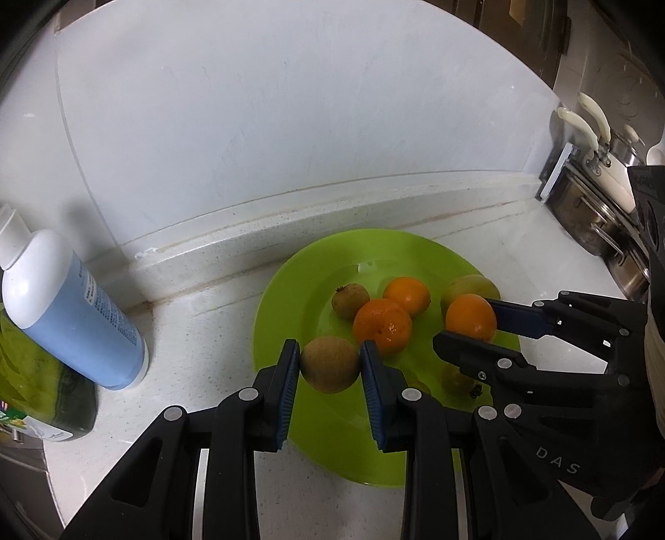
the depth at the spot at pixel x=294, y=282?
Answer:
20.1cm
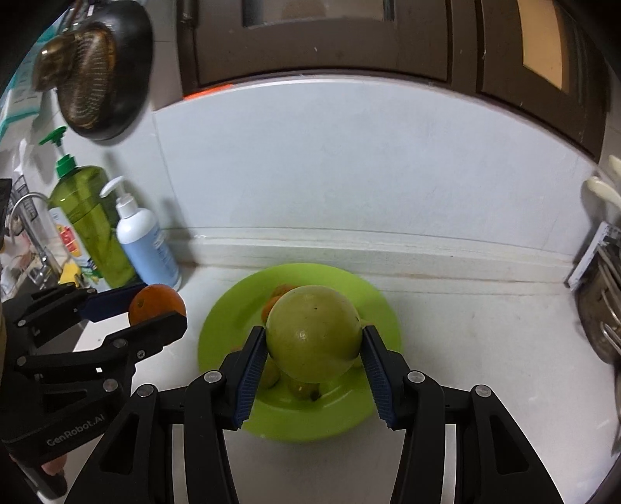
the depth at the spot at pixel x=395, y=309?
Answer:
28.6cm
